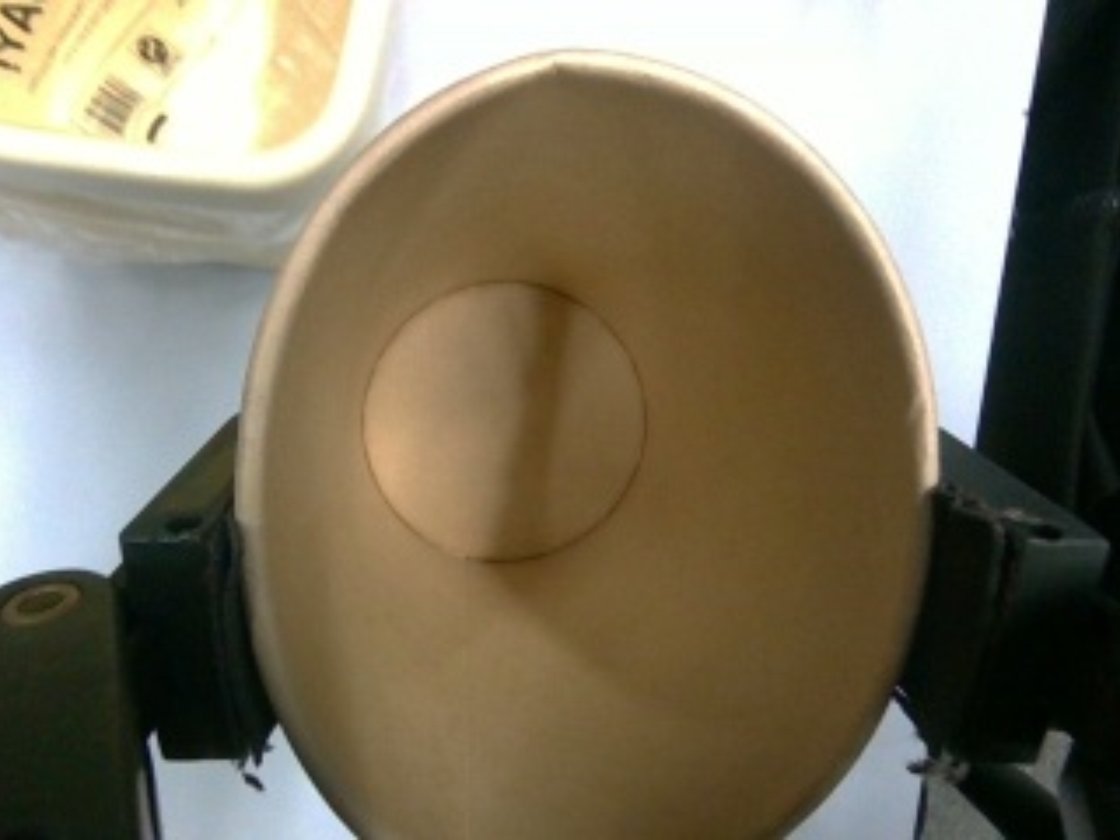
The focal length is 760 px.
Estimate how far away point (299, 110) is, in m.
0.305
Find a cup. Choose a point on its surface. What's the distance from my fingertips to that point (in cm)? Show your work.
Where the fingertips would meet: pixel (565, 471), depth ≈ 11.4 cm
Cup: pixel (582, 456), depth ≈ 14.1 cm
Forward = object depth - fingertip depth = 14.1 - 11.4 = 2.7 cm
Right of the fingertips ≈ 0.6 cm
Down from the fingertips ≈ -0.1 cm
Total distance = √(forward² + right² + down²) = √(2.7² + 0.6² + (-0.1)²) = 2.8 cm
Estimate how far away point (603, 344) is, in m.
0.134
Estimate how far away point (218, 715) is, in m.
0.069
